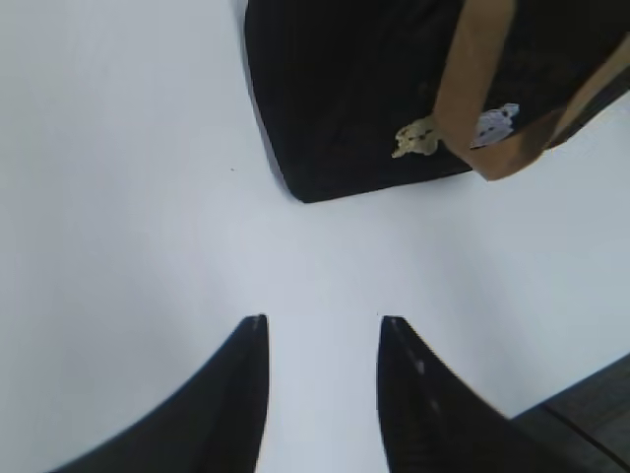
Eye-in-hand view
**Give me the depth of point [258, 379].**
0.101m

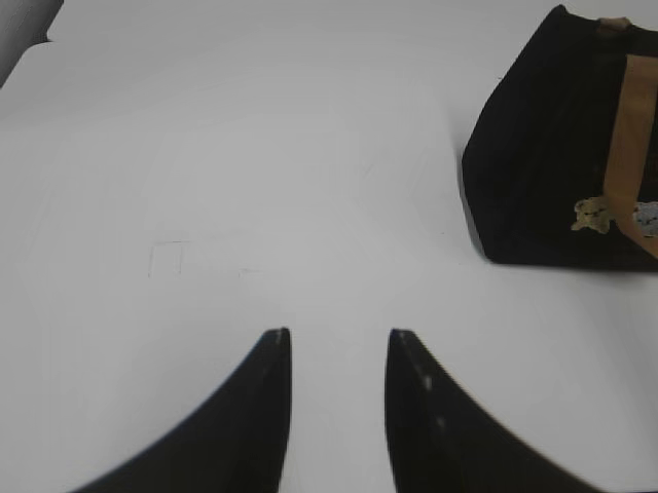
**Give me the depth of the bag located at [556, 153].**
0.288m

